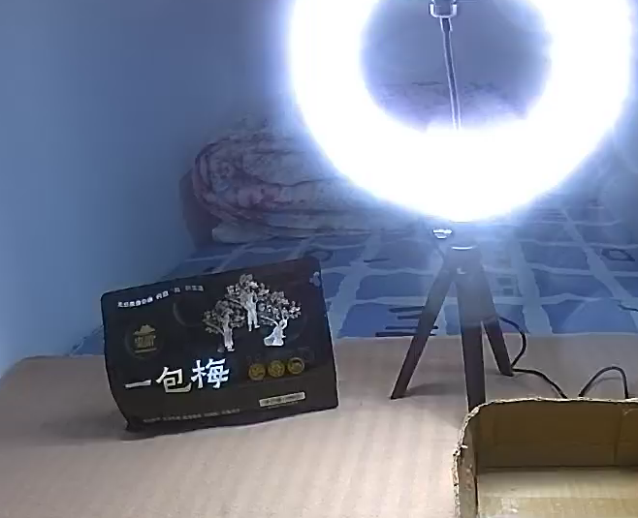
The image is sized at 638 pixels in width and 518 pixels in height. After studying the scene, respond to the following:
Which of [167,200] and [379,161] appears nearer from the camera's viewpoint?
[379,161]

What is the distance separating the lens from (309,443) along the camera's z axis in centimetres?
54.3

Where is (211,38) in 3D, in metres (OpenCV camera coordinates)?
(-0.308, -0.611, 1.533)

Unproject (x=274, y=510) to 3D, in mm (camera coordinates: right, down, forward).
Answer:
(-41, 201, 455)

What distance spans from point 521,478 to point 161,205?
1.058 meters

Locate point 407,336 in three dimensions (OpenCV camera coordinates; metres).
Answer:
(0.118, 0.103, 0.781)

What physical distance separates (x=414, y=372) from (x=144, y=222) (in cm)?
78.5

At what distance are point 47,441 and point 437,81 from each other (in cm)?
55.2

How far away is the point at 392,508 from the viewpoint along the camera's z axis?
0.433 meters

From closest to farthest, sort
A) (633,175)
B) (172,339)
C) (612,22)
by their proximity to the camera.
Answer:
(612,22) < (172,339) < (633,175)

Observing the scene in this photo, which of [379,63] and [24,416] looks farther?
[24,416]

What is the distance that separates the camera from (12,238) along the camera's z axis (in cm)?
84.3

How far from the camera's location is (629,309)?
2.610 ft

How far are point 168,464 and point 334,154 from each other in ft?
1.070

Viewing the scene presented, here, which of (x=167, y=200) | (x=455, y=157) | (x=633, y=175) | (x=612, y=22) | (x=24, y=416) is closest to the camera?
(x=612, y=22)

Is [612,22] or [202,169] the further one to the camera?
[202,169]

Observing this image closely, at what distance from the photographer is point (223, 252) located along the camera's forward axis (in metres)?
1.359

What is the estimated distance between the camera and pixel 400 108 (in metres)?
0.514

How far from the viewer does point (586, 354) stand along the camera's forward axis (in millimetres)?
644

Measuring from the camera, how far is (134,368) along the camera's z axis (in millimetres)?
593

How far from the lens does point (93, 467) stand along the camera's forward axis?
556mm

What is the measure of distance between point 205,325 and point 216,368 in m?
0.045

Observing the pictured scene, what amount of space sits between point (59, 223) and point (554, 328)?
2.638ft
